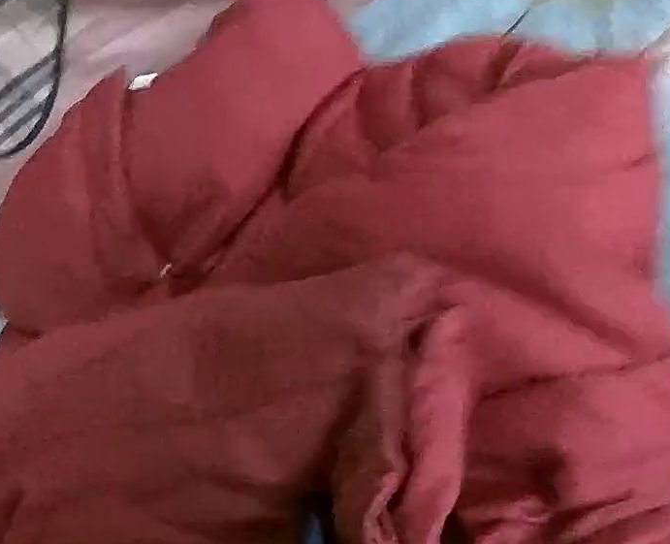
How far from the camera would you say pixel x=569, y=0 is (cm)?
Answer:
22.2 cm
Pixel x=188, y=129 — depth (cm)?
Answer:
25.5 cm
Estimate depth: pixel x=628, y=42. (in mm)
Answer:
199 mm
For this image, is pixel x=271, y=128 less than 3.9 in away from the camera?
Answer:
nope
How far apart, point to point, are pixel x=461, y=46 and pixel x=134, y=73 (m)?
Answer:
0.216 m
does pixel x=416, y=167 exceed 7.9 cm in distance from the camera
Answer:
yep
